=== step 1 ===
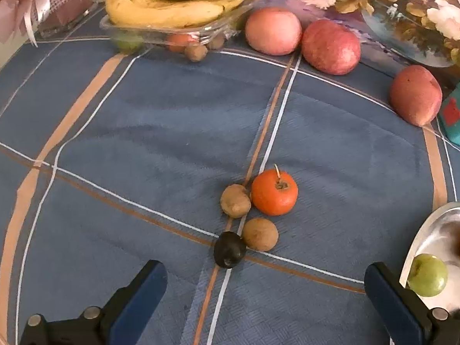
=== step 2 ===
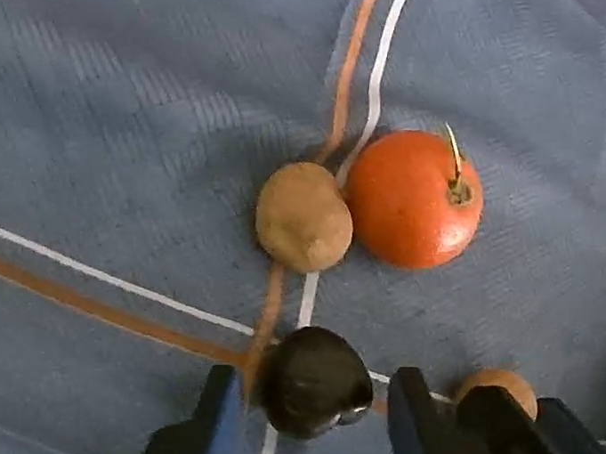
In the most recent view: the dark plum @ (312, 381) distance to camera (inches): 4.7
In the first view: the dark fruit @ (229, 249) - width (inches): 0.9
